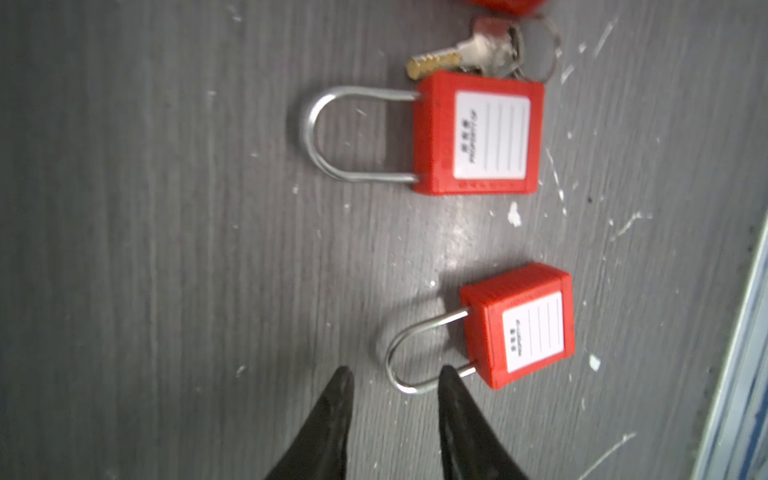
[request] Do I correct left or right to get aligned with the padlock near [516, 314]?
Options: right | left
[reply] right
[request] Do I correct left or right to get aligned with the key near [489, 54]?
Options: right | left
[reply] right
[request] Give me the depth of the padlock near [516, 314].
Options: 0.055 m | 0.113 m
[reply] 0.113 m
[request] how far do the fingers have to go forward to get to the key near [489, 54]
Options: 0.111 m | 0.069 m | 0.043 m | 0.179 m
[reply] 0.069 m
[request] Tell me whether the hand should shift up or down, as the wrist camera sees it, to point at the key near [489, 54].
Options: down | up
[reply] up
